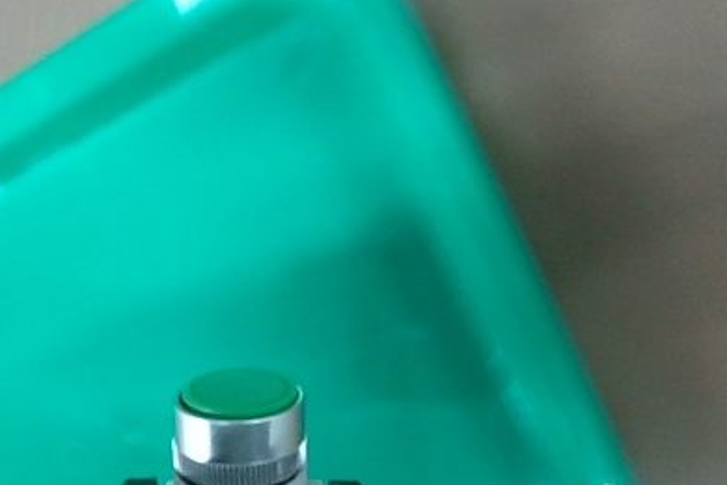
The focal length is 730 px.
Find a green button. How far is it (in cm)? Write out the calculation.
Position in the image: (239, 394)
Edge pixels: (181, 394), (299, 394)
Apparent span = 299 - 181 = 118 px
Physical span ≈ 2.5 cm
Distance = focal length · physical span / apparent span = 730 · 2.5 / 118 = 15.5 cm
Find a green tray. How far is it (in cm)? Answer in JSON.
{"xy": [239, 176], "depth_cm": 22.7}
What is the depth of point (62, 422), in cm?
28.4
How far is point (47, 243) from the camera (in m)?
0.25
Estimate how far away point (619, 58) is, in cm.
19.4
